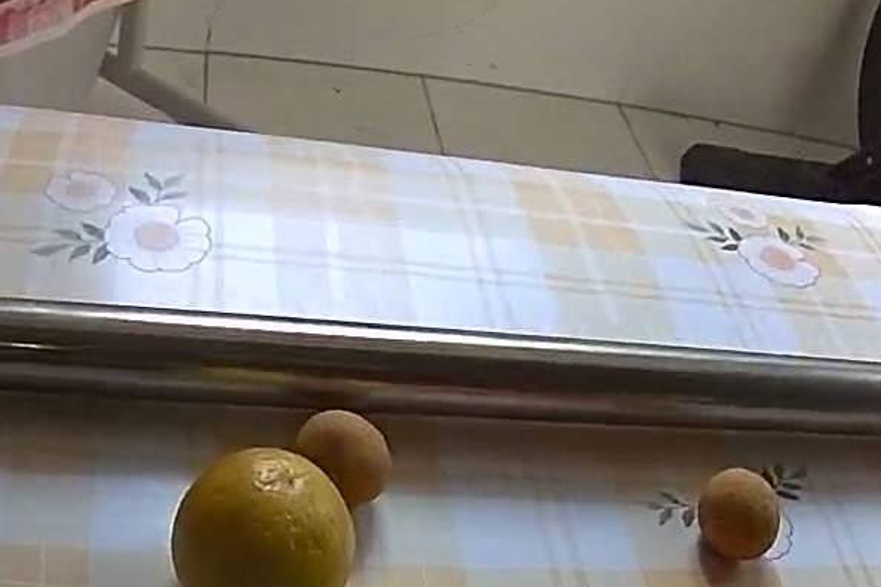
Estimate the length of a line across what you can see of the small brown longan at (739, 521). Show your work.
Physical size ≈ 2.8 cm
Opposite edges: (739, 469), (739, 559)
Apparent size = 559 - 469 = 90 px
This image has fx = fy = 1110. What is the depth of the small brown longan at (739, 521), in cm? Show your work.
Distance from the camera = focal length · physical size / apparent size = 1110 · 2.8 / 90 = 34.5 cm
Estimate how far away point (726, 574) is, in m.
0.334
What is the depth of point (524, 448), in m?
0.353
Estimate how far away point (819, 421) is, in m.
0.376
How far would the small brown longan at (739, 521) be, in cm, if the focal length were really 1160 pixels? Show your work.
Distance from the camera = focal length · physical size / apparent size = 1160 · 2.8 / 90 = 36.1 cm
